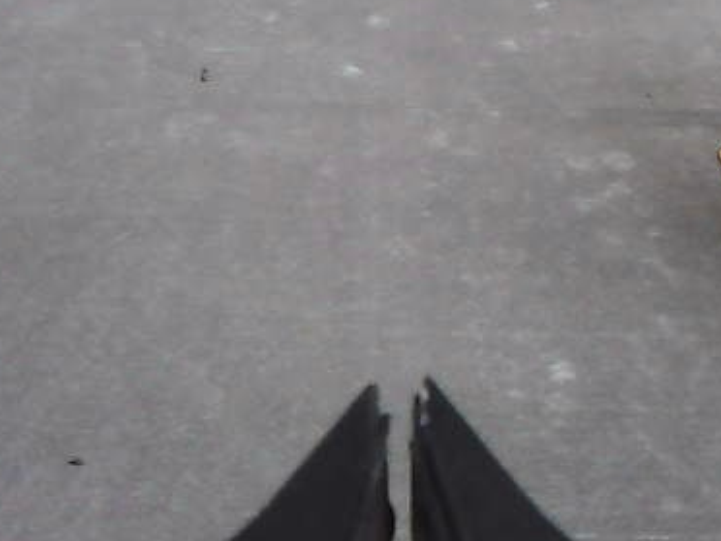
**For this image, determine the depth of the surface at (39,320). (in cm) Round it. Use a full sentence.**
The estimated depth of the surface at (39,320) from the camera is 30 centimetres.

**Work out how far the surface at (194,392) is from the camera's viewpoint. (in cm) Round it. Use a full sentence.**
In camera coordinates, the surface at (194,392) has a depth of 28 centimetres.

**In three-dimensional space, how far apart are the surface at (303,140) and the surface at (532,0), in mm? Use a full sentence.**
The real-world distance between the surface at (303,140) and the surface at (532,0) is approximately 240 millimetres.

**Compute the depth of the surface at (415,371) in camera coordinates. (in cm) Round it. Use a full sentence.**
Along the camera's viewing axis, the surface at (415,371) is 29 centimetres out.

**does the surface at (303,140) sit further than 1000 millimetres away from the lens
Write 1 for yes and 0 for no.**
0

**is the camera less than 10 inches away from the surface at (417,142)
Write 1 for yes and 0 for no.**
0

